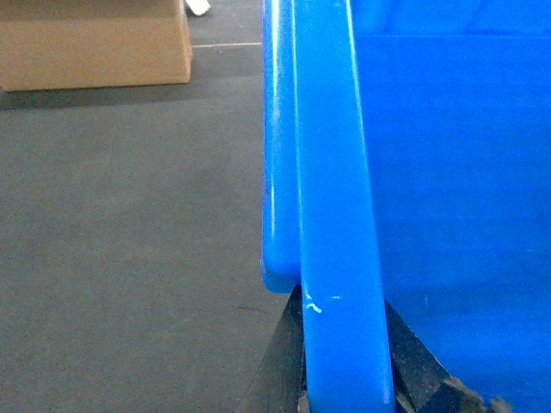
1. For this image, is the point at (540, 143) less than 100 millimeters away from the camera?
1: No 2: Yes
1
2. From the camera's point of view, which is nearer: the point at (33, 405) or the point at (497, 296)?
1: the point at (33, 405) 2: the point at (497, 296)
2
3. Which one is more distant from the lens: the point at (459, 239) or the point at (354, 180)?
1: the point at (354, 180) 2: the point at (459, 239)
2
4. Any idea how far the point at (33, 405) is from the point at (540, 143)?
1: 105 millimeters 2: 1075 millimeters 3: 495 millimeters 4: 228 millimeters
3
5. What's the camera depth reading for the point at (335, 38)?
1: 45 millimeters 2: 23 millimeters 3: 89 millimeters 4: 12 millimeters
3
